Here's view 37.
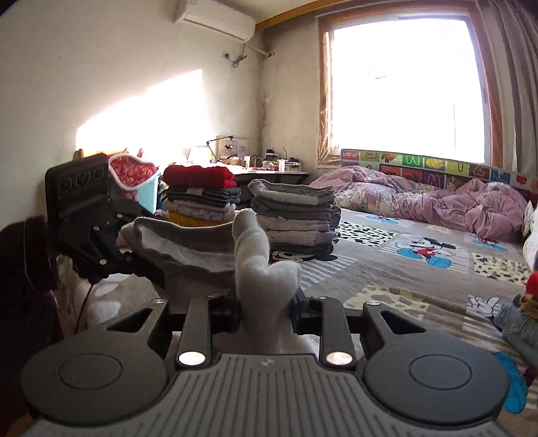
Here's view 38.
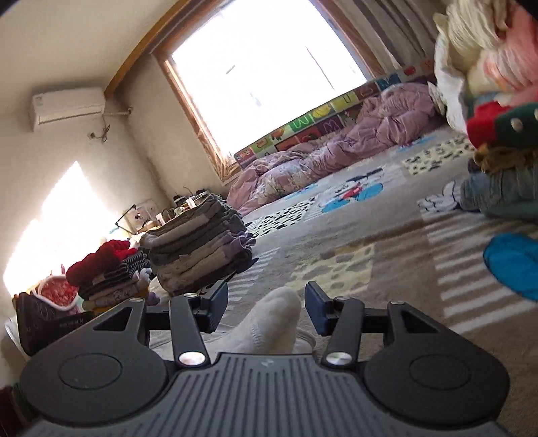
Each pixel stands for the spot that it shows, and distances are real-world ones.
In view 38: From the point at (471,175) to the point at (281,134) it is 5.2 feet.
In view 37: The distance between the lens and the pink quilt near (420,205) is 4.1 feet.
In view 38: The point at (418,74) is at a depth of 3.7 feet.
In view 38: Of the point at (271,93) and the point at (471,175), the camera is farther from the point at (271,93).
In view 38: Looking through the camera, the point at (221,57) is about 5.6 feet away.
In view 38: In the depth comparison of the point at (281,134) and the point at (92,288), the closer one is the point at (92,288).
